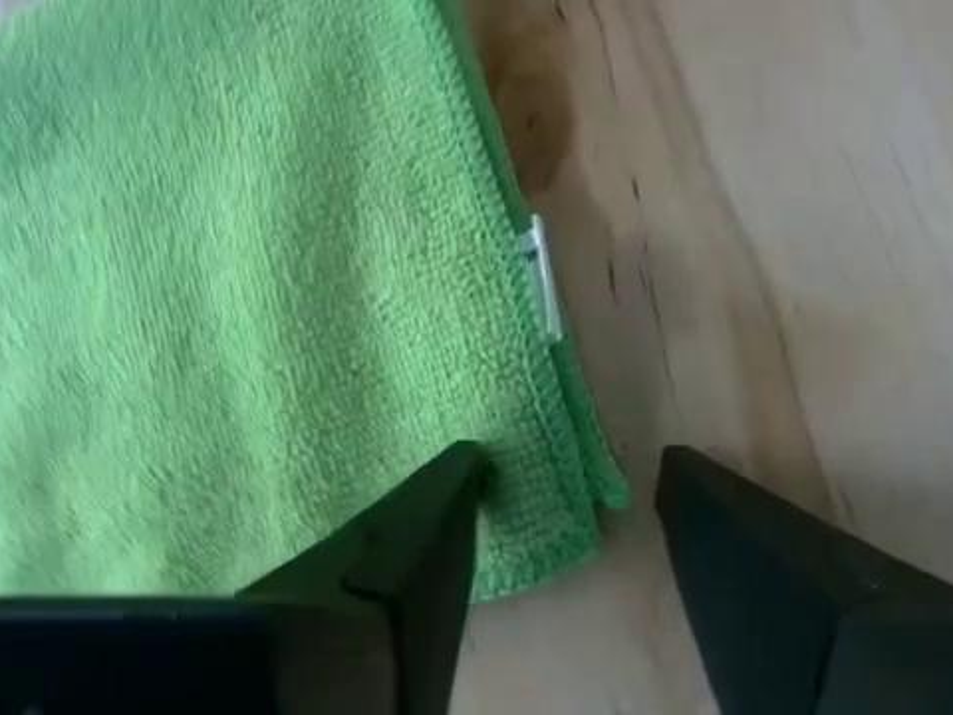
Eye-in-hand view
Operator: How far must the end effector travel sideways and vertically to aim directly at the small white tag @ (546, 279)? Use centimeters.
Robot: left: 0.7, up: 3.4
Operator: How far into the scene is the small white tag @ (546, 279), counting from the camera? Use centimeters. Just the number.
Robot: 9.8
